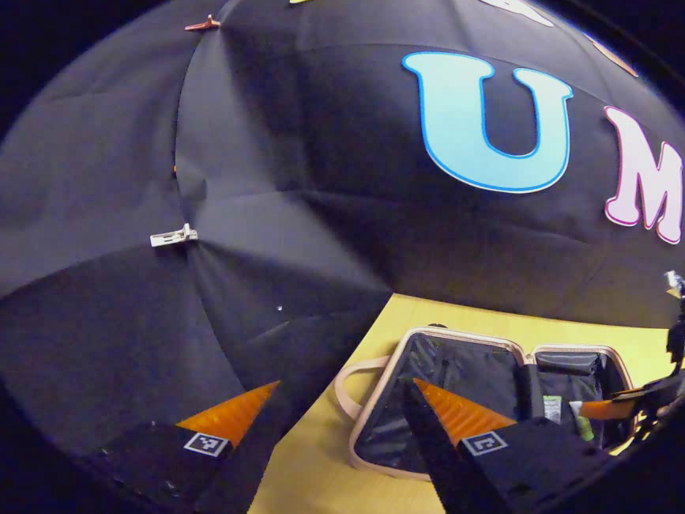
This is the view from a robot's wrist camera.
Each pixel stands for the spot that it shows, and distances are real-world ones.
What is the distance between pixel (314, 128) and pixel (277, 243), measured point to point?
About 10.6in, straight-line.

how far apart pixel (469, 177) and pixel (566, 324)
20.0in

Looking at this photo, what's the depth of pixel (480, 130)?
It's about 12.9in away.

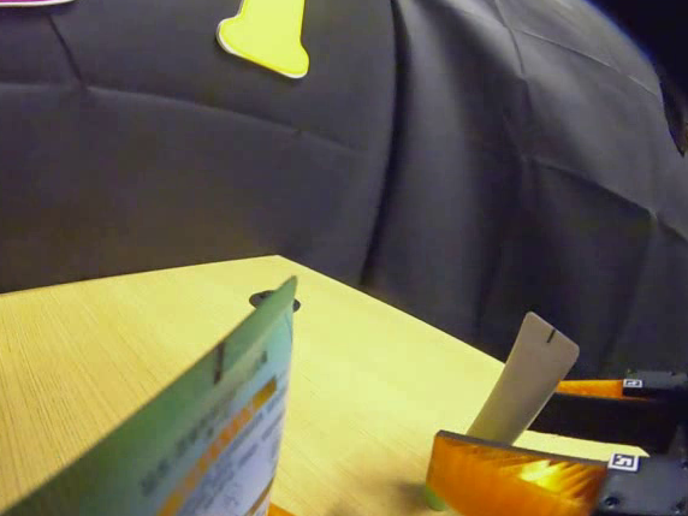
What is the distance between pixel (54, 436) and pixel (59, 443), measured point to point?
About 0.4in, straight-line.

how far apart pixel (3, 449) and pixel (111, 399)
4.9in

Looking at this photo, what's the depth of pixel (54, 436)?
It's about 8.8in away.

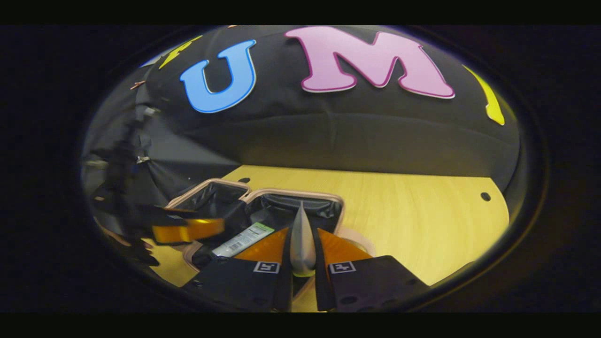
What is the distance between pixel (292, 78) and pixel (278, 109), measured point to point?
About 4.6in, straight-line.

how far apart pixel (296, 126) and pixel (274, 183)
8.9in

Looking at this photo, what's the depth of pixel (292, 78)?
It's about 9.9in away.

